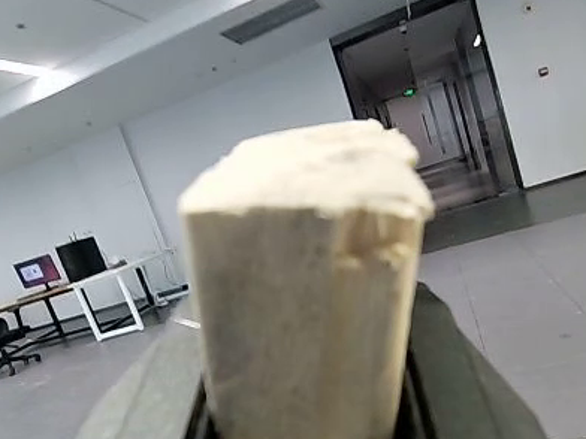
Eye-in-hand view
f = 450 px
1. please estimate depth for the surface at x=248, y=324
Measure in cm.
5.7 centimetres
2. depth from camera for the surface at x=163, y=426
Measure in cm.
5.8 centimetres
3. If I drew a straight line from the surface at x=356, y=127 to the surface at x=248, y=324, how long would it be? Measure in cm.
3.6 centimetres
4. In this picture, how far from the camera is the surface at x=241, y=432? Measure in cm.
6.0 centimetres
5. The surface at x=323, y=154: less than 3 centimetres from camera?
No
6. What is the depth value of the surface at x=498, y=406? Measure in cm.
5.7 centimetres
